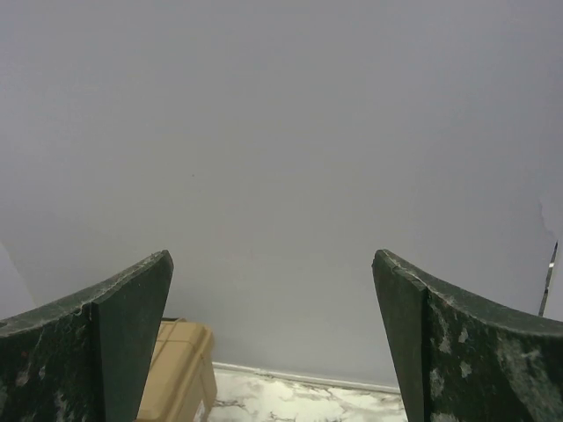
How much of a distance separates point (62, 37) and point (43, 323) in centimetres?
72.0

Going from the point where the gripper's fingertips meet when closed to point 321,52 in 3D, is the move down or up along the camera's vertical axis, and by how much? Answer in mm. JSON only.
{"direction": "up", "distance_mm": 265}

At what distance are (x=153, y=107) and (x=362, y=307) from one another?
561 millimetres

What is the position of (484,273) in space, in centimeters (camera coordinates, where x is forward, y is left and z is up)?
(61.8, -36.2, -10.9)

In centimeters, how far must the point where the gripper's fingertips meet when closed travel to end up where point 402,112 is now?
46.3

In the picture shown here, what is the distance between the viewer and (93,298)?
9.3 cm

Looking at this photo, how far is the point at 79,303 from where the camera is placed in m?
0.089

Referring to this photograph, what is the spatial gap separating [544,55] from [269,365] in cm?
79.6

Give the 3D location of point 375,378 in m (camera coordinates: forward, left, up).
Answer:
(0.775, -0.206, -0.374)

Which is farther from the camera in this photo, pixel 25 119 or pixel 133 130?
pixel 25 119

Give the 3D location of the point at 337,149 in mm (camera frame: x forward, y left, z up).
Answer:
(582, -90, 109)

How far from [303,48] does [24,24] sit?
513 mm

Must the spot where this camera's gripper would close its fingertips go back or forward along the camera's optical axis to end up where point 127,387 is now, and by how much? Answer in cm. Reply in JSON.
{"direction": "back", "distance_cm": 4.1}

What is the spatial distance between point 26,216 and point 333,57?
789mm

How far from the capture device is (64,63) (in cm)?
62.9

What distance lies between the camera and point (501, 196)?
21.84 inches

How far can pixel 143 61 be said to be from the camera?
0.594m

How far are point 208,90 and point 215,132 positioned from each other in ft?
0.233

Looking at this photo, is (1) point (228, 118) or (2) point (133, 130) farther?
(2) point (133, 130)

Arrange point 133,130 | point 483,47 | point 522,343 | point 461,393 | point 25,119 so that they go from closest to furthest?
point 522,343 → point 461,393 → point 483,47 → point 133,130 → point 25,119

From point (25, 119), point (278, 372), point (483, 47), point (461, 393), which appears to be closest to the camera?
point (461, 393)

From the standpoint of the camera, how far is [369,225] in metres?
0.628

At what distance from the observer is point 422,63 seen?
49.7 centimetres

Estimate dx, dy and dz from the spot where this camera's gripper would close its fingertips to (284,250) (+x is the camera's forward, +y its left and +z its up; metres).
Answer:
(0.541, -0.007, -0.054)

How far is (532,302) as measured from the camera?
62.1 cm

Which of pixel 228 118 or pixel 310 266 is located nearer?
pixel 228 118

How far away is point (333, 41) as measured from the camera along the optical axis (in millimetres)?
512
